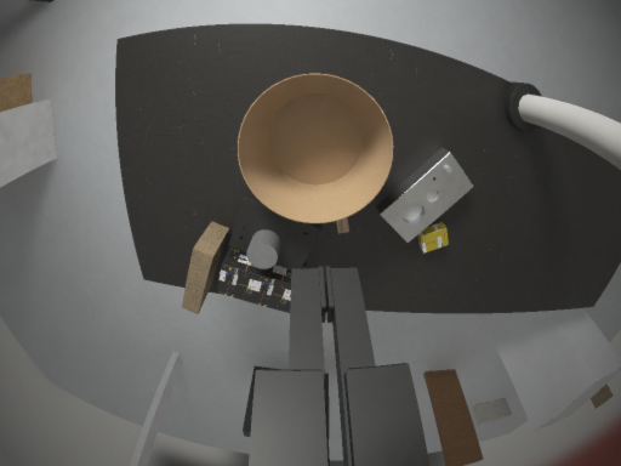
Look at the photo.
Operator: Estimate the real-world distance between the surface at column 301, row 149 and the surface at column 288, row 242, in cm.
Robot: 14.7
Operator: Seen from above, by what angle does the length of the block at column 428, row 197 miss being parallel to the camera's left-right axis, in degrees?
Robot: 47
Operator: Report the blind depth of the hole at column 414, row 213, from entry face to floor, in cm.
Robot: 1.5
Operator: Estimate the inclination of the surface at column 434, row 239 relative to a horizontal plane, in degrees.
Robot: 1
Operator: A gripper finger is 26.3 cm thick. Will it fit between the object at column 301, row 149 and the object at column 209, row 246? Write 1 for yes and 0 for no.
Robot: 0
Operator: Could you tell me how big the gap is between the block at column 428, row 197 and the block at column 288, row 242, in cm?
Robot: 9.5
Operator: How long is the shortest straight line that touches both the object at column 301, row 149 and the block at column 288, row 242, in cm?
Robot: 2.4
